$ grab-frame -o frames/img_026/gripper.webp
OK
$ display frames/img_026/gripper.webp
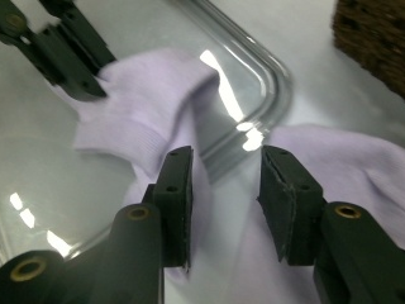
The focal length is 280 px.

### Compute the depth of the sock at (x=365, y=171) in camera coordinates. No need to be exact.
Approx. 12 centimeters.

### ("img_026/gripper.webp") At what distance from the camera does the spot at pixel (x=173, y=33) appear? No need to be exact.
Approx. 18 centimeters.

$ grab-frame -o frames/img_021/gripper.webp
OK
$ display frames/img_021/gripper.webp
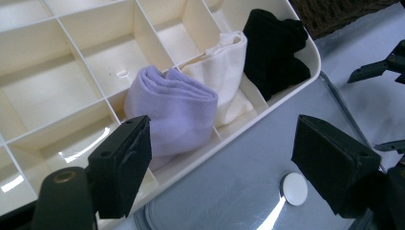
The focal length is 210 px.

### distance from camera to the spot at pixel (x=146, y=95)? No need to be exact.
Approx. 13 centimeters.

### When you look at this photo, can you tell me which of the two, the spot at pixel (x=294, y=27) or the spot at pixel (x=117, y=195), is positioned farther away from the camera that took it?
The spot at pixel (x=294, y=27).

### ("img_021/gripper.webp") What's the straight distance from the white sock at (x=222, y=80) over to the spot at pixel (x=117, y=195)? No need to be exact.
Approx. 12 centimeters.

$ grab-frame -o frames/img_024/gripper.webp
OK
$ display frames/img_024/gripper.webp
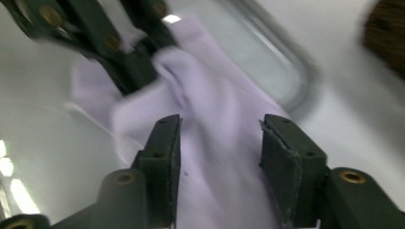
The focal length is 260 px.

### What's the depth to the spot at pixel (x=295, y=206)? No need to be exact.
Approx. 7 centimeters.

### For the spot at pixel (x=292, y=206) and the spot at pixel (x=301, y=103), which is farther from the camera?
The spot at pixel (x=301, y=103).

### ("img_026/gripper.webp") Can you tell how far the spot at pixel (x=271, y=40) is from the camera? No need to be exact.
Approx. 17 centimeters.

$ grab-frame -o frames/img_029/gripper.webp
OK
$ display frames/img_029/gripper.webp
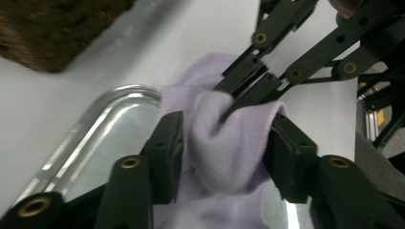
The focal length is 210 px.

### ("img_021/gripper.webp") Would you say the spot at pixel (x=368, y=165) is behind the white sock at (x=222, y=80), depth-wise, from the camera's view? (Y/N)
N.

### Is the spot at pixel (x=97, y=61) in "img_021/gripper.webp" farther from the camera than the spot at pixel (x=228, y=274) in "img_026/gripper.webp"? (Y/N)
Y.

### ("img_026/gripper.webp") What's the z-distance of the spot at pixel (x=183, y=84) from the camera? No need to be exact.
Approx. 10 centimeters.

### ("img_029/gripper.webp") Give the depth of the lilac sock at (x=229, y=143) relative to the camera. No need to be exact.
Approx. 8 centimeters.

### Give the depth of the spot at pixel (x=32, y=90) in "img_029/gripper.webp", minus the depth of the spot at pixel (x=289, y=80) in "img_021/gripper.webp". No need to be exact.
-6 centimeters.

